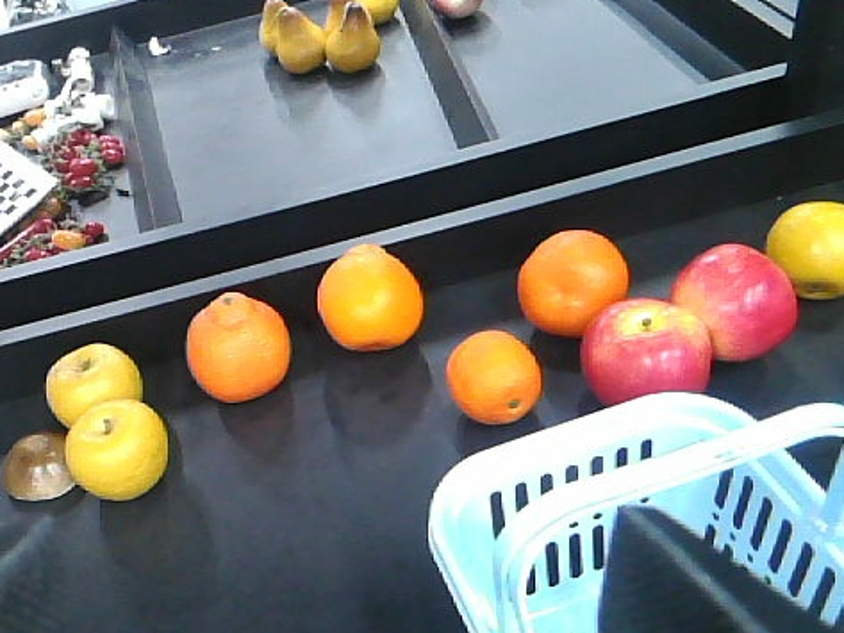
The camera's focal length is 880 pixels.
[request] Would the hand remain short of the basket following a 500 millimeters forward move along its axis? Reply YES or NO.
[reply] NO
[request] Align with the basket: left or right? Reply in plain English.
[reply] The basket? right.
